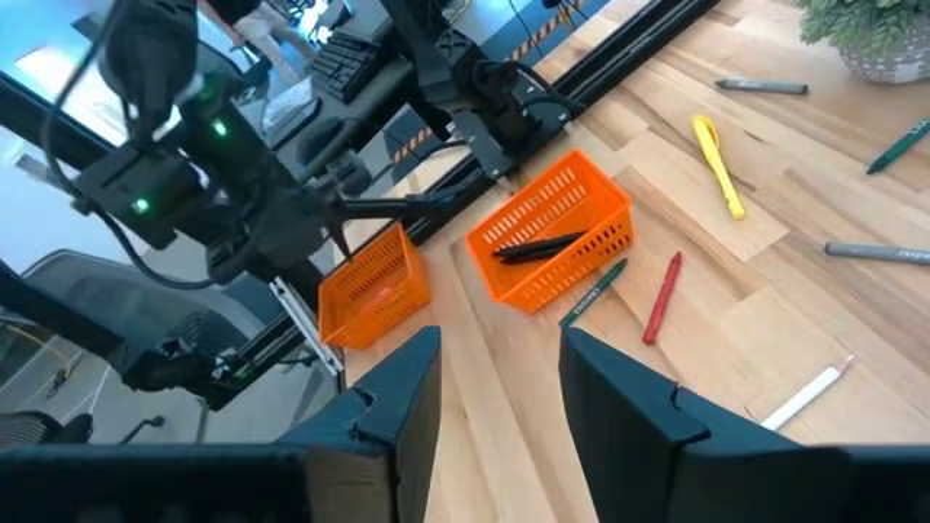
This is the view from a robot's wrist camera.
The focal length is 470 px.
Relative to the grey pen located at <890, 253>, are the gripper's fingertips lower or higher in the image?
The gripper's fingertips are lower in the image.
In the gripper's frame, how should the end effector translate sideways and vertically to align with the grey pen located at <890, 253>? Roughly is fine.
Shift 11 inches right and 2 inches down.
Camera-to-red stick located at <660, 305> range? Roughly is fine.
That's 15 inches.
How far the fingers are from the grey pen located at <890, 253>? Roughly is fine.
I'd put it at 14 inches.
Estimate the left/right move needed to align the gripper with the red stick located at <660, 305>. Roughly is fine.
Something like 6 inches right.
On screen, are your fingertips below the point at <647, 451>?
No.
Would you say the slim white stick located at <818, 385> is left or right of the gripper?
That's right.
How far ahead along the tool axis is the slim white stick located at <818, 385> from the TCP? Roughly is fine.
6 inches.
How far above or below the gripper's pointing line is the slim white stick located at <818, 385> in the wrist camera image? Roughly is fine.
A correction of 5 inches down.
